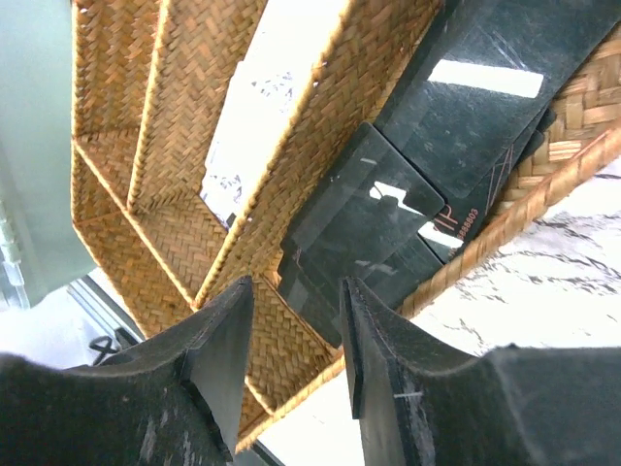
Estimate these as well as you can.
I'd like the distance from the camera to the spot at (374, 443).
0.086m

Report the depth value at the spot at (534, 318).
0.170m

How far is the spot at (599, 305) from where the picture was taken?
0.152m

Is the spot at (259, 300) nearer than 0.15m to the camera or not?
no

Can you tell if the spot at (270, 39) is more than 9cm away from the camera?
yes

